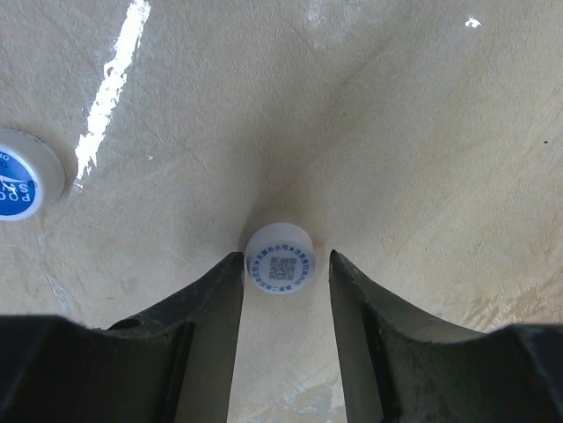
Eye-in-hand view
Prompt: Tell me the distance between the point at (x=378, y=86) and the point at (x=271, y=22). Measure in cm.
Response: 4.5 centimetres

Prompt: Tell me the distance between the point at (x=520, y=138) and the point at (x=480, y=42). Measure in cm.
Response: 4.6 centimetres

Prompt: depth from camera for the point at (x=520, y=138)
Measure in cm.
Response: 14.5 centimetres

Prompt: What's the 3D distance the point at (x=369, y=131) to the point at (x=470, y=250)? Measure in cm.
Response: 8.2 centimetres

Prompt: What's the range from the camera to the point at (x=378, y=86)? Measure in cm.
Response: 13.0 centimetres

